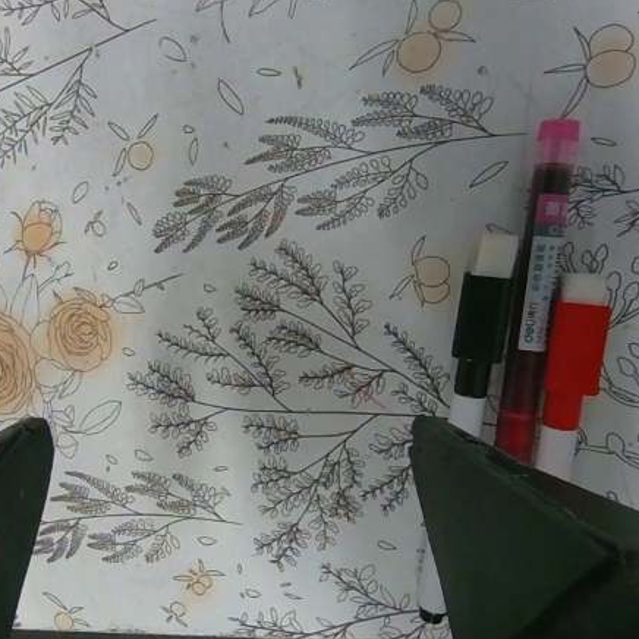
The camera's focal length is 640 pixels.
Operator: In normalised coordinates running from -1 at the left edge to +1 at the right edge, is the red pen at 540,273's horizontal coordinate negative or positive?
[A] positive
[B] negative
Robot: A
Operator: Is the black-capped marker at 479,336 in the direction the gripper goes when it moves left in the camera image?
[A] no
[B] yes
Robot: A
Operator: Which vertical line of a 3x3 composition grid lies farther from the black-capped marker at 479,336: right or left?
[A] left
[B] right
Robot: A
